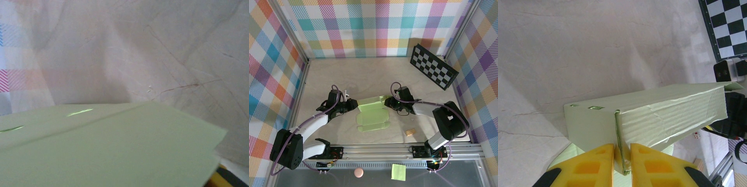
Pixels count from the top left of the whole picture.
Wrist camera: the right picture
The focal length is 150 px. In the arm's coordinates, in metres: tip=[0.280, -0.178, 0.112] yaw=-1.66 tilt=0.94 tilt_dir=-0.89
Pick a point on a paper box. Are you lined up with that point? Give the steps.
Paper box: pixel (665, 112)
Where the gripper would land if lowered straight down: (621, 152)
Error right in the picture ≈ 0.040 m
Error up in the picture ≈ 0.025 m
Picture right, in the arm's axes = (cos(yaw), sin(yaw)) = (cos(-1.66), sin(-1.66)) = (-0.089, -0.996)
Picture up, in the arm's axes = (-sin(yaw), cos(yaw)) = (0.996, -0.089)
Move = error right × picture right + error up × picture up = 0.040 × (-0.089, -0.996) + 0.025 × (0.996, -0.089) = (0.021, -0.042) m
Target = tip + move = (0.280, -0.178) + (0.021, -0.042) = (0.301, -0.220) m
Length of the move = √(0.021² + (-0.042)²) = 0.047 m
Lined up (within 0.02 m)? 0.047 ≥ 0.02, so no
